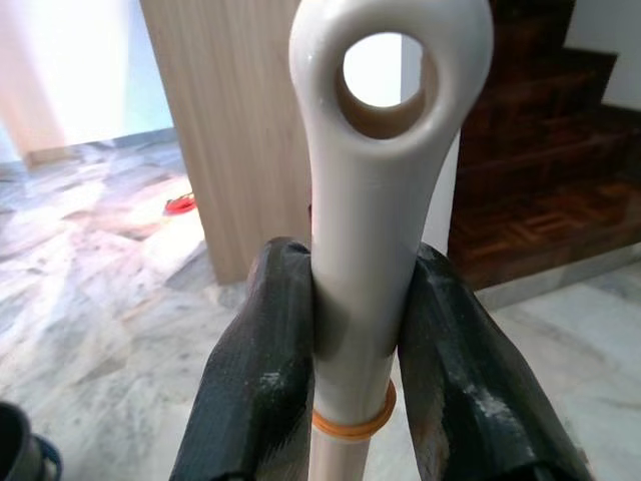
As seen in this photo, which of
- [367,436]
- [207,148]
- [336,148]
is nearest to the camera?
[336,148]

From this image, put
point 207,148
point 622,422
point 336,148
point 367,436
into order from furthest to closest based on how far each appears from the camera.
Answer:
1. point 207,148
2. point 622,422
3. point 367,436
4. point 336,148

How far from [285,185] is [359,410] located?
3.960ft

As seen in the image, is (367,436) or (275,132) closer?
(367,436)

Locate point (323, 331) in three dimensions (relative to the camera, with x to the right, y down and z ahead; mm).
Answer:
(0, 19, 85)

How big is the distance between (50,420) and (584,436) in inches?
48.76

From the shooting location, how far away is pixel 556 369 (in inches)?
39.46

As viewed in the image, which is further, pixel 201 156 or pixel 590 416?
pixel 201 156

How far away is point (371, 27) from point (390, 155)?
2.1cm

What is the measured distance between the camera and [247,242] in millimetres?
1357

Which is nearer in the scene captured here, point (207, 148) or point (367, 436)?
point (367, 436)

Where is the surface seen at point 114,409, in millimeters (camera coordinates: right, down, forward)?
(-524, 427, 1027)

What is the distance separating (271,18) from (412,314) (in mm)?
1107

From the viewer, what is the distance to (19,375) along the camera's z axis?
1157 millimetres

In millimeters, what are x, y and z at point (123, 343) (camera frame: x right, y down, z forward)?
(-598, 311, 1225)

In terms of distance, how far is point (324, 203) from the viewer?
70mm

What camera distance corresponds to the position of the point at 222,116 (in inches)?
44.14

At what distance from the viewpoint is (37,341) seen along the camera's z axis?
50.03 inches

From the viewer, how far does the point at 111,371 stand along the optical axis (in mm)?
1135

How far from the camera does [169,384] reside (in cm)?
107.6

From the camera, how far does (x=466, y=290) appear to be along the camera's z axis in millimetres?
81

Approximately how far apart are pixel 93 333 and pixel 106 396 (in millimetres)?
286

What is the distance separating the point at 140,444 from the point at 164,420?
0.227 ft
